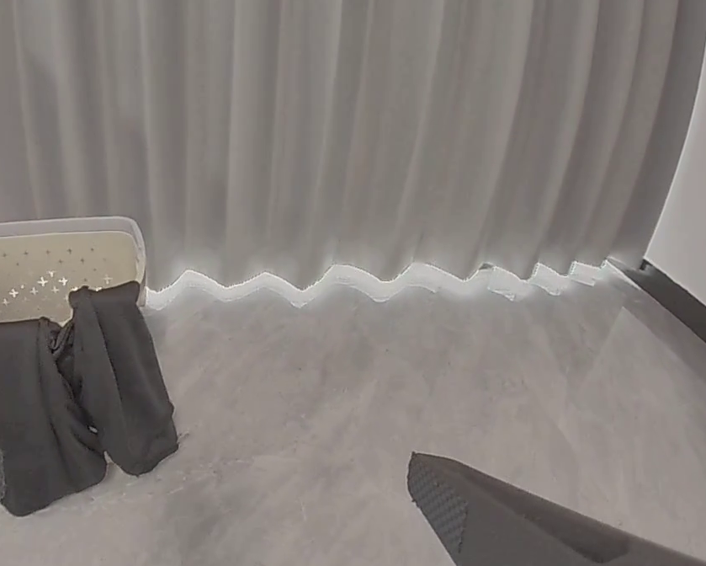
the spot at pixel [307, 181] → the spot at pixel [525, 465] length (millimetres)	757
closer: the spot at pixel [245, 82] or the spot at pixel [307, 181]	spot at pixel [245, 82]
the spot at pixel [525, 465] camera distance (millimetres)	843
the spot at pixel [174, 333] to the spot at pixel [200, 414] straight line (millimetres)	257
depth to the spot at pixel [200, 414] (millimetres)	787
